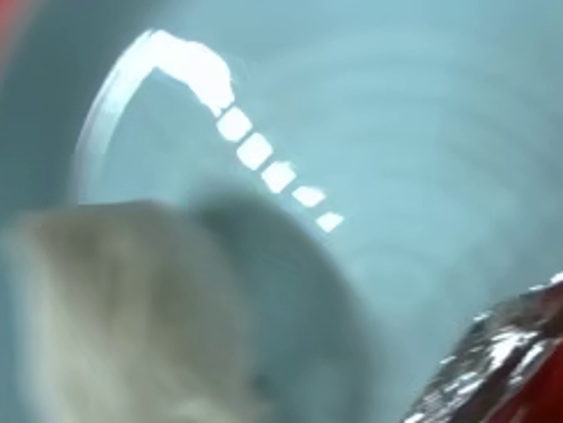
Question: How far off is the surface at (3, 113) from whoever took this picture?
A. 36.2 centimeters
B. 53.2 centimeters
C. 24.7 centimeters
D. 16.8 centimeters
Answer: D. 16.8 centimeters

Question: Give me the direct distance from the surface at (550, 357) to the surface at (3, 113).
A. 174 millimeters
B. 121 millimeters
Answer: B. 121 millimeters

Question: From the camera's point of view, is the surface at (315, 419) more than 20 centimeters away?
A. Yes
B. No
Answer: B. No

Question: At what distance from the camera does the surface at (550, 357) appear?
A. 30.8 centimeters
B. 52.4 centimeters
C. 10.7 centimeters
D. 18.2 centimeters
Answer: C. 10.7 centimeters

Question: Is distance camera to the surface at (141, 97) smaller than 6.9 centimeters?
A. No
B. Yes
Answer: A. No

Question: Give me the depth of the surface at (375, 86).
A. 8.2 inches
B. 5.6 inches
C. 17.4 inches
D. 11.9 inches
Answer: B. 5.6 inches

